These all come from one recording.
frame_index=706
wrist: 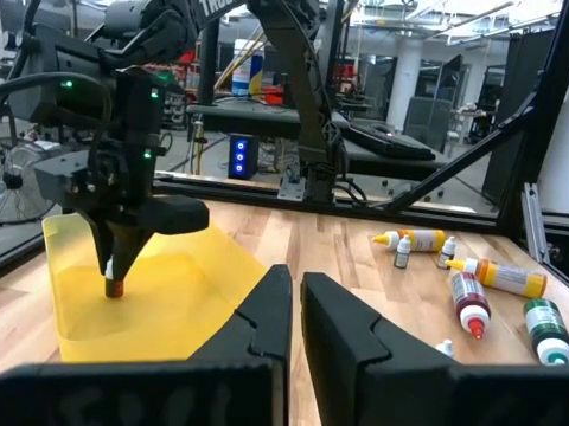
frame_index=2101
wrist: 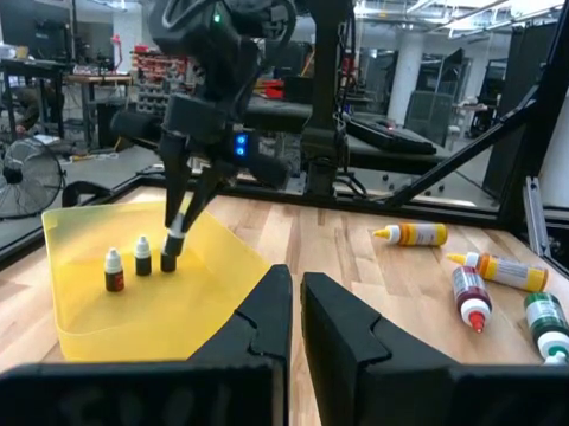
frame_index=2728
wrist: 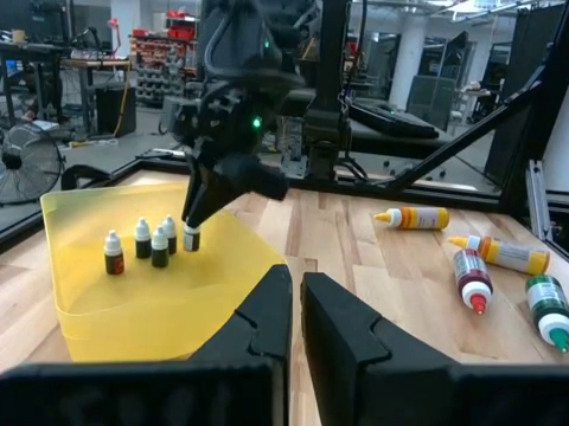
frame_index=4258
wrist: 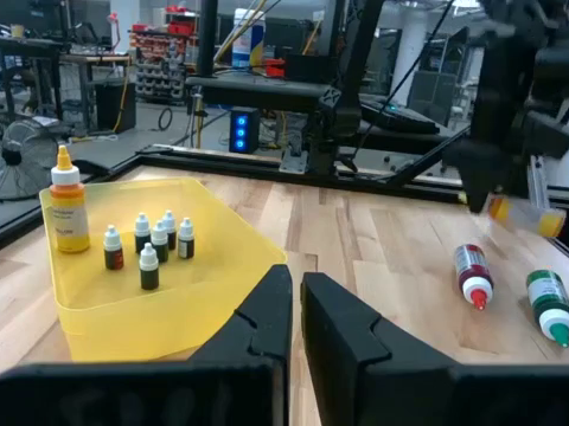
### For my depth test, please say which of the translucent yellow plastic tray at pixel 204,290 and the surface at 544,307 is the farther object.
The surface at 544,307.

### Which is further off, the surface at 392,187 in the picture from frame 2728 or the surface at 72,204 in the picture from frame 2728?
The surface at 392,187 in the picture from frame 2728.

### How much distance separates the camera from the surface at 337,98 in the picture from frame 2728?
About 70.7 cm.

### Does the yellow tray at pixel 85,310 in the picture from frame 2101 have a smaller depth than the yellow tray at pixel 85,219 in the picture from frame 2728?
Yes.

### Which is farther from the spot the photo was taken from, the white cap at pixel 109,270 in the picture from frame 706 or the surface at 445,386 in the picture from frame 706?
The white cap at pixel 109,270 in the picture from frame 706.

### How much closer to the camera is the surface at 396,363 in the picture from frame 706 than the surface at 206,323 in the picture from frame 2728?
28.3 cm.

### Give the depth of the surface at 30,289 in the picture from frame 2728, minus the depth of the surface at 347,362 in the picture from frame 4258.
37.9 cm.

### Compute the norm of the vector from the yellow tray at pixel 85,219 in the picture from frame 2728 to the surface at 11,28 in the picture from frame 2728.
About 419.1 cm.

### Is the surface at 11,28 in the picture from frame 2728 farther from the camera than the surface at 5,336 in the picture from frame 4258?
Yes.

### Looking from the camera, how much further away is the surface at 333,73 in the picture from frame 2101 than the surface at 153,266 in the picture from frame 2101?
About 16.4 cm.

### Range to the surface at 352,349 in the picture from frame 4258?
About 6.4 cm.

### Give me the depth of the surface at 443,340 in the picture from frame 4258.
About 44.5 cm.

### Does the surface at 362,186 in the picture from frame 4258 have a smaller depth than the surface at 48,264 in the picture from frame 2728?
No.

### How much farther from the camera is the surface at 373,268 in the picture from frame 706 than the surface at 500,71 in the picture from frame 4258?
14.9 cm.

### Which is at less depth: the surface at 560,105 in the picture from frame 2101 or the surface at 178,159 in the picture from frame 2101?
The surface at 178,159 in the picture from frame 2101.

